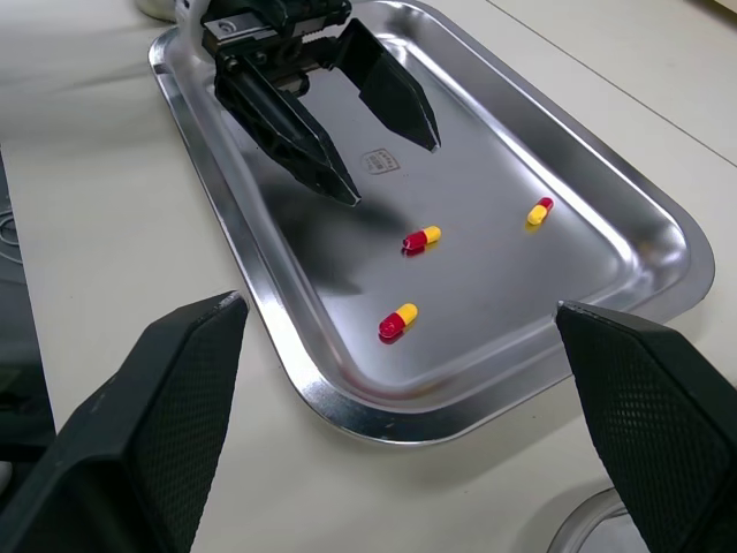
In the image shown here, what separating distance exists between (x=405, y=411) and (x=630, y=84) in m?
0.322

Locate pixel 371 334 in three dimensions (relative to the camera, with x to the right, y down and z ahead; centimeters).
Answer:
(0.0, 2.4, 19.5)

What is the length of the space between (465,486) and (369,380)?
5.3cm

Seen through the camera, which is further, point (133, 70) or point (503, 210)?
point (133, 70)

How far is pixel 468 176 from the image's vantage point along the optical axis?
259 mm

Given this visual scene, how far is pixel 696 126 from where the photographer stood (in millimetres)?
307

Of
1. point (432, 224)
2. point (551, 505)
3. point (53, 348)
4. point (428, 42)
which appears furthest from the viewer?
point (428, 42)

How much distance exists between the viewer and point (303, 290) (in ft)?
0.672

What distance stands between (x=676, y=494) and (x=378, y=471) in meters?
0.113

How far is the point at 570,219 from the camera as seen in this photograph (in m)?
0.245

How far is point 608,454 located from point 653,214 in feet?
0.596

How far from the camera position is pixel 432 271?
0.714 feet

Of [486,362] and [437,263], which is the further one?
[437,263]

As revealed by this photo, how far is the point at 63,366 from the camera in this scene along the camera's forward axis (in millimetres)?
178

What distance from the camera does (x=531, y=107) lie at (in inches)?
10.62

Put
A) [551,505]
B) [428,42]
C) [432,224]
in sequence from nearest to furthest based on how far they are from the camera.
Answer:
1. [551,505]
2. [432,224]
3. [428,42]

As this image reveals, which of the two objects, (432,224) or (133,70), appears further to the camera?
(133,70)

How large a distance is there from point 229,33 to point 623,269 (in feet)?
0.700

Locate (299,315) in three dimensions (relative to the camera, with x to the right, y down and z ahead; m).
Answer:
(-0.030, 0.015, 0.191)

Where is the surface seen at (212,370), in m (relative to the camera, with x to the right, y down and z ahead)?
(-0.028, 0.016, 0.079)

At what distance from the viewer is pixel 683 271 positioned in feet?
0.653

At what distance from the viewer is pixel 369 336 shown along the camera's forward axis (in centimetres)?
19.4

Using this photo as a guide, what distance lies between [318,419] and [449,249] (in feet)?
0.349
